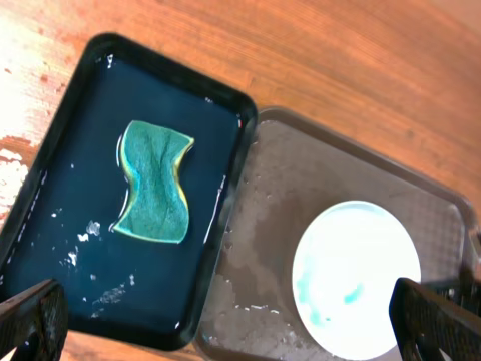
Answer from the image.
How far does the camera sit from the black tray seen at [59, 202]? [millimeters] I'd estimate 310 millimeters.
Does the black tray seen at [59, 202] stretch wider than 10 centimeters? Yep.
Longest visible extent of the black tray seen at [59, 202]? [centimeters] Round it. About 27 centimeters.
